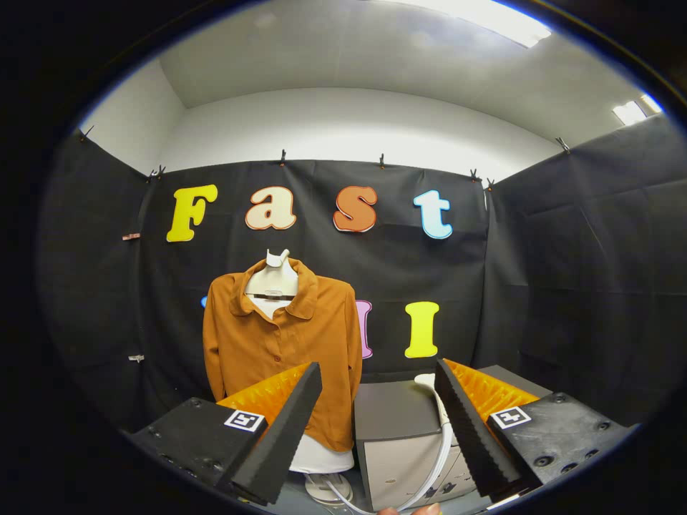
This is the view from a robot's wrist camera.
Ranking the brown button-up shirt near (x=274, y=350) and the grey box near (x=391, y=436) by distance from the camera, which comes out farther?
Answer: Between the grey box near (x=391, y=436) and the brown button-up shirt near (x=274, y=350), the one that lies farther from the camera is the brown button-up shirt.
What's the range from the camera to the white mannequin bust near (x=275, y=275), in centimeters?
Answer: Measured from the camera, the white mannequin bust near (x=275, y=275) is 59.6 cm away.
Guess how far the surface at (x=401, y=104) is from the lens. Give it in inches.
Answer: In this image, the depth of the surface at (x=401, y=104) is roughly 55.3 in.
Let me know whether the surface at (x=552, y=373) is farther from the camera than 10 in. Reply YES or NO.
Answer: YES
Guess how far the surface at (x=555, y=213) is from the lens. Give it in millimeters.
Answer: In camera coordinates, the surface at (x=555, y=213) has a depth of 678 mm.
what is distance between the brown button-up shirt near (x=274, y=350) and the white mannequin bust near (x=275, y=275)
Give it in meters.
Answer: The direct distance between the brown button-up shirt near (x=274, y=350) and the white mannequin bust near (x=275, y=275) works out to 0.221 m.
